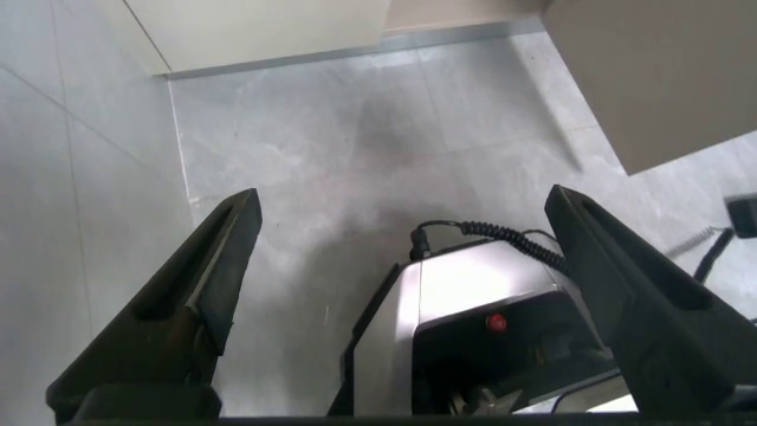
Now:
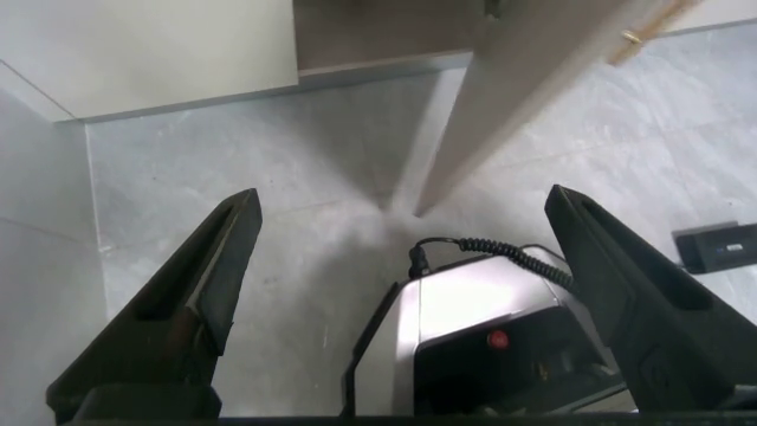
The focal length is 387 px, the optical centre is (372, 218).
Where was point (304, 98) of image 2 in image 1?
[377, 60]
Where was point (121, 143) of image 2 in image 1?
[202, 100]
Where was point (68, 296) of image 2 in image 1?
[172, 241]
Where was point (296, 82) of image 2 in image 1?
[377, 41]
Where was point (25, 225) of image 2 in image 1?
[142, 170]
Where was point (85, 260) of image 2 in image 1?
[180, 210]
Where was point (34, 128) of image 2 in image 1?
[141, 78]
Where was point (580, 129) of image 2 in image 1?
hidden
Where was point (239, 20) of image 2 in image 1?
out of view
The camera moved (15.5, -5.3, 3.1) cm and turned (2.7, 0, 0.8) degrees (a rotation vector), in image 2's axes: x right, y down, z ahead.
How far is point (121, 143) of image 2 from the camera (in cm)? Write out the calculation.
Match in image 1: (202, 100)
Lens distortion: small
Without the rotation = (202, 100) rotated by (-2.7, 0, -0.8) degrees = (203, 122)
Shift in x = 203 − 121 = 82 px
Pixels from centre = 203 − 372 = -169 px
Depth = (focal length × move right − pixels from centre × move ahead) ÷ shift = (387 × 15.5 − (-169) × 3.1) ÷ 82 = (5998.5 − (-523.9)) ÷ 82 = 6522.4 ÷ 82 = 79.5 cm
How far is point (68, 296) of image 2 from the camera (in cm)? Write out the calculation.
Match in image 1: (172, 241)
Lens distortion: small
Without the rotation = (172, 241) rotated by (-2.7, 0, -0.8) degrees = (172, 262)
Shift in x = 172 − 68 = 104 px
Pixels from centre = 172 − 372 = -200 px
Depth = (focal length × move right − pixels from centre × move ahead) ÷ shift = (387 × 15.5 − (-200) × 3.1) ÷ 104 = (5998.5 − (-620)) ÷ 104 = 6618.5 ÷ 104 = 63.6 cm
